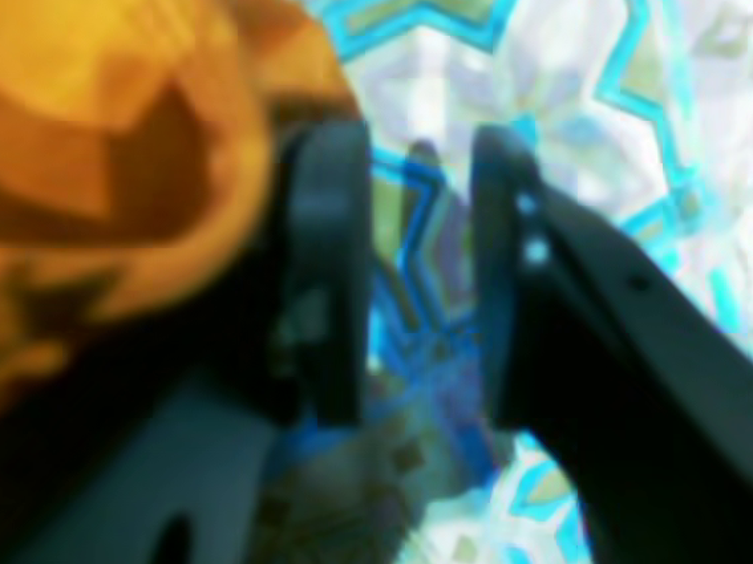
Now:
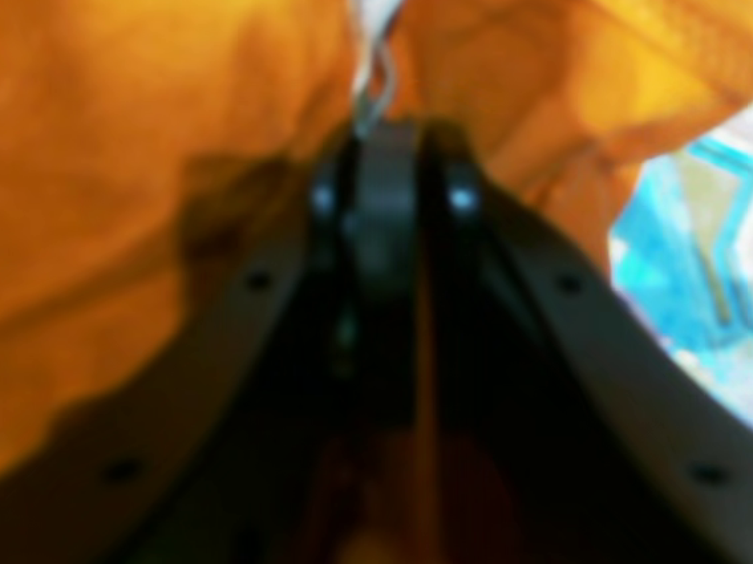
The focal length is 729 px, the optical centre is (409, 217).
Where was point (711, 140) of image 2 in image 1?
[385, 154]
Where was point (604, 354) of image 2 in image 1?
on the gripper
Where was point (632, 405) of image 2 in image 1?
on the gripper
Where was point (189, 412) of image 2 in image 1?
on the gripper
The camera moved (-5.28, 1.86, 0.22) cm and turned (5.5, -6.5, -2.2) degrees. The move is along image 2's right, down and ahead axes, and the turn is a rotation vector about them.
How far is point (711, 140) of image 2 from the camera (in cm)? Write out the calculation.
Same point in image 1: (385, 154)
Lens distortion: small
Corrected for the turn = (385, 154) rotated by (-5.5, 6.5, 2.2) degrees = (469, 225)
Parallax in x = 469 - 711 = -242 px
Pixels from centre = 469 - 409 = 60 px
Depth = (focal length × move right - pixels from centre × move ahead) / parallax = (729 × (-5.28) - 60 × 0.22) / (-242) = (-3849.12 - 13.2) / (-242) = -3862.32 / (-242) = 16.0 cm
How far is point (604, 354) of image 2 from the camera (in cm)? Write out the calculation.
Same point in image 1: it moves with the camera, so can't triangulate
Depth ≈ 7.3 cm
